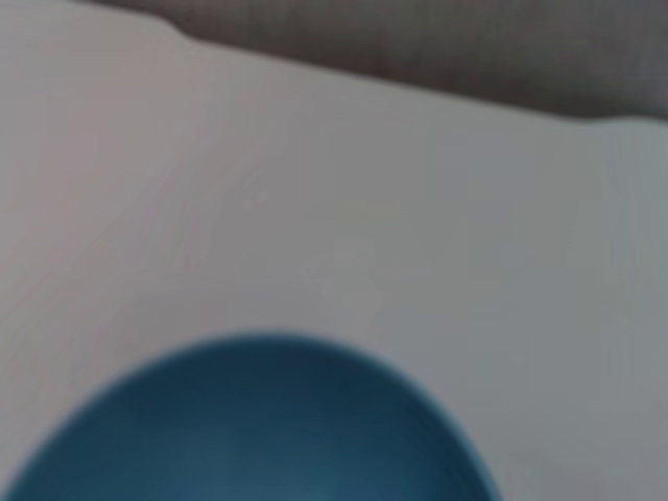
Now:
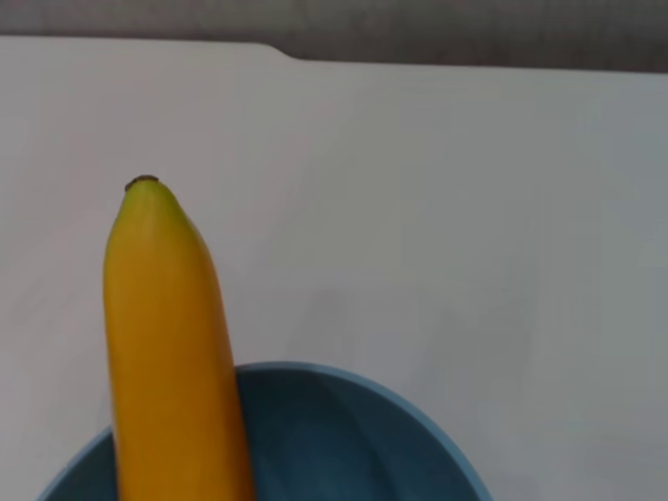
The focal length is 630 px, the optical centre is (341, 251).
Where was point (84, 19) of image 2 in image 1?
out of view
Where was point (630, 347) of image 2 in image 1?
[437, 336]
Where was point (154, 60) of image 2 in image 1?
[39, 15]
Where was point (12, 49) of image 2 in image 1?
out of view
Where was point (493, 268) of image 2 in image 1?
[334, 257]
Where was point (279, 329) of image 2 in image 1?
[119, 289]
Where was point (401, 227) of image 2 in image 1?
[258, 210]
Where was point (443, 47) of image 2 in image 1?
[328, 56]
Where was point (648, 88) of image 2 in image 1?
[497, 122]
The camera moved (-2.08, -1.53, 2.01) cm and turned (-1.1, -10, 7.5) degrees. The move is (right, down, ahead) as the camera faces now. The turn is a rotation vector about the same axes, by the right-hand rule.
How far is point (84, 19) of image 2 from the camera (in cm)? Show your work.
Same point in image 1: out of view, so can't triangulate
Estimated depth ≈ 61.1 cm
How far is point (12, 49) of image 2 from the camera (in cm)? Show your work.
Same point in image 1: out of view, so can't triangulate
Estimated depth ≈ 64.2 cm
